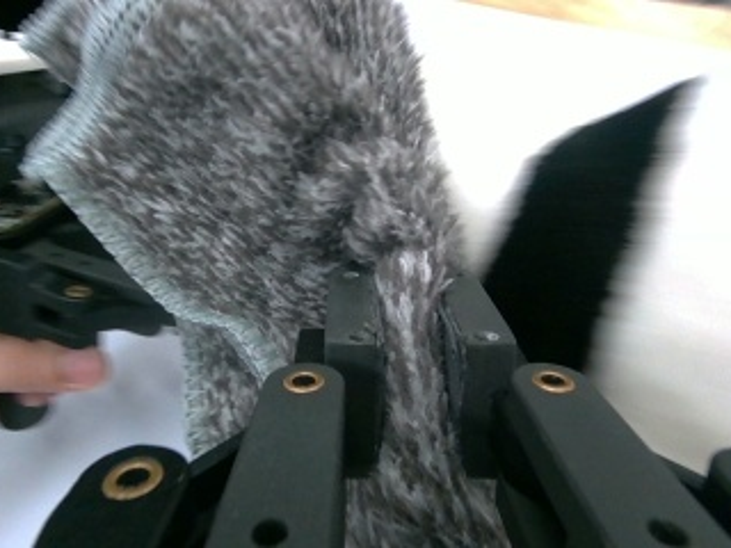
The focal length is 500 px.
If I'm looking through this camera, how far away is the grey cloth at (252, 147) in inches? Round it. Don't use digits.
Four inches.
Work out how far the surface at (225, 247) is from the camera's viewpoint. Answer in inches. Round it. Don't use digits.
Four inches.
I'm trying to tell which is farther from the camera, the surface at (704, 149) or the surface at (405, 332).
The surface at (704, 149).
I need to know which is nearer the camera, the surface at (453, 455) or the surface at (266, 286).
The surface at (453, 455).
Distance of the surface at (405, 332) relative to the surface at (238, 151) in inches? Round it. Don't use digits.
Two inches.
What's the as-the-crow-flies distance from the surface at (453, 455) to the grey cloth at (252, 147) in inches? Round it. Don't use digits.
Three inches.
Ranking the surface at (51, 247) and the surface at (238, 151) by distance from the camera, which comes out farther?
The surface at (51, 247).
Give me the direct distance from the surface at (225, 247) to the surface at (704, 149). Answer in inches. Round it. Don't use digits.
Ten inches.
